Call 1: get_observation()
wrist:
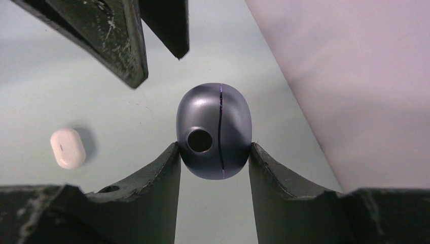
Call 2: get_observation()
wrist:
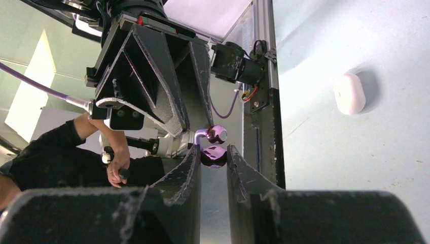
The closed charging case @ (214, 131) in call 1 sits 12.7 cm from the camera.
